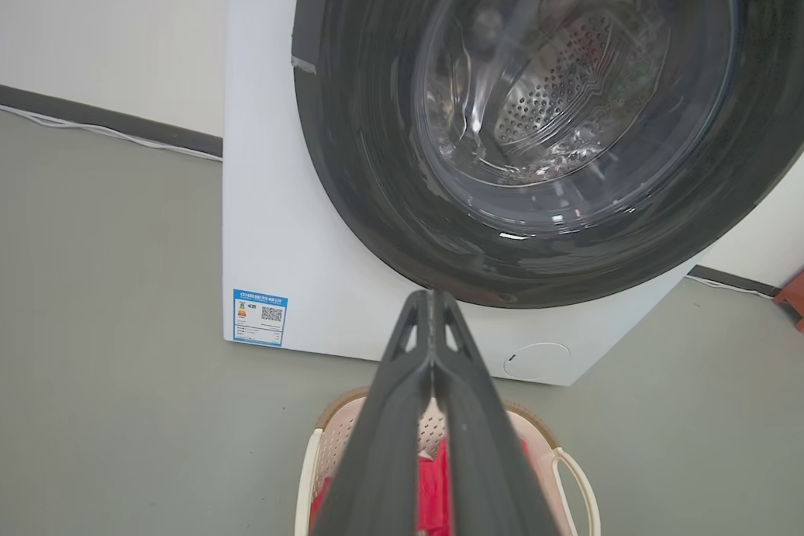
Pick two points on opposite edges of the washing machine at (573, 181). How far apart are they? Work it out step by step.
Real span: about 57.1 cm
Edge pixels: (223, 181), (778, 181)
Span in pixels = 778 - 223 = 555 px
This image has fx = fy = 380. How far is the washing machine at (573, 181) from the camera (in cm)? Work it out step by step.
Distance = focal length * real span / span in pixels = 380 * 57.1 / 555 = 39.1 cm
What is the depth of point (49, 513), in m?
0.355
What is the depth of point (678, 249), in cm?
43.5
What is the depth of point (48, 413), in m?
0.418
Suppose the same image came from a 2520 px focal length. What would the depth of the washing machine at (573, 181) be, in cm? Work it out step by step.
Distance = focal length * real span / span in pixels = 2520 * 57.1 / 555 = 259.3 cm
